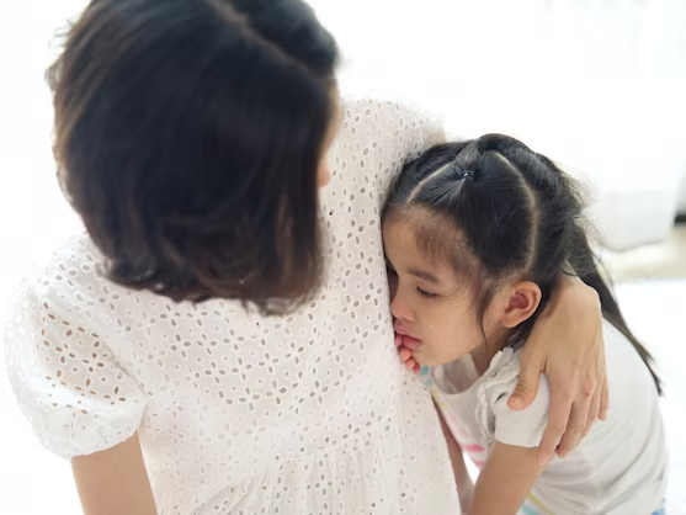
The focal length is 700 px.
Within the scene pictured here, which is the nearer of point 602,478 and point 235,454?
point 235,454

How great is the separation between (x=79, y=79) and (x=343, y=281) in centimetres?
31

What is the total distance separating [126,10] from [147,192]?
0.33ft

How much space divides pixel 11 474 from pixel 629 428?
33.9 inches

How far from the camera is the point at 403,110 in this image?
66cm

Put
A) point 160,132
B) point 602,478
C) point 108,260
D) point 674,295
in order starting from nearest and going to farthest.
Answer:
1. point 160,132
2. point 108,260
3. point 602,478
4. point 674,295

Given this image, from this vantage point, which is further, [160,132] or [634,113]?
[634,113]

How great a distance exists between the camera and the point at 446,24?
120cm

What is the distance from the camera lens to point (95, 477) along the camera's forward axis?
1.82ft

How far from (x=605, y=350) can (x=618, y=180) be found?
0.79 m

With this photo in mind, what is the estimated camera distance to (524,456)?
2.42 ft

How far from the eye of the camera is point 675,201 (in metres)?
1.56

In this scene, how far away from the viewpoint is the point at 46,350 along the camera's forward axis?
51cm

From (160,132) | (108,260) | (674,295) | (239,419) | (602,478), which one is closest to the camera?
(160,132)

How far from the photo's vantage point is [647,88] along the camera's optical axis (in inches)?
55.6

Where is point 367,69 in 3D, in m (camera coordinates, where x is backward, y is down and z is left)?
(-1.15, -0.31, -0.04)

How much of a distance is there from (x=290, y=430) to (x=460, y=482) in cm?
36

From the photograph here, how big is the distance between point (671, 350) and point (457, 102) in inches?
23.4

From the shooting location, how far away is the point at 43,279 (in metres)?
0.51

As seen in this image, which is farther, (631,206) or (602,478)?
(631,206)

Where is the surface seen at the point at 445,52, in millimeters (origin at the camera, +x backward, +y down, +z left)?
(-1229, -359, -179)

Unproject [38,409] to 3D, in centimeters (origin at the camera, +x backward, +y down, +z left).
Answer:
(-50, 11, 22)

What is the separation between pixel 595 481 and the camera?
2.70 ft
